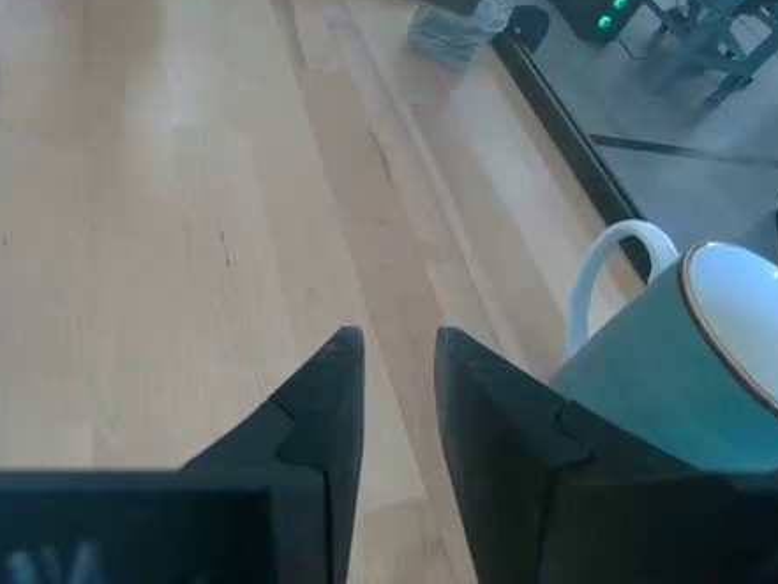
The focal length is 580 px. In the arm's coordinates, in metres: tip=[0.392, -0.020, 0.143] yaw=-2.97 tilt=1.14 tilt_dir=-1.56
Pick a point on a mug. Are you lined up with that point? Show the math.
Mug: pixel (725, 371)
Where the gripper would land, going straight down: (238, 574)
Offset right in the image ≈ 0.156 m
Offset up in the image ≈ 0.057 m
Image right, in the arm's axes = (cos(yaw), sin(yaw)) = (cos(-2.97), sin(-2.97)) = (-0.985, -0.171)
Image up, in the arm's axes = (-sin(yaw), cos(yaw)) = (0.171, -0.985)
Move = offset right * image right + offset up * image up = 0.156 * (-0.985, -0.171) + 0.057 * (0.171, -0.985) = (-0.144, -0.083) m
Target = tip + move = (0.392, -0.020) + (-0.144, -0.083) = (0.248, -0.103) m
Length of the move = sqrt((-0.144)^2 + (-0.083)^2) = 0.166 m
Lined up (within 0.02 m)? 0.166 >= 0.02, so no
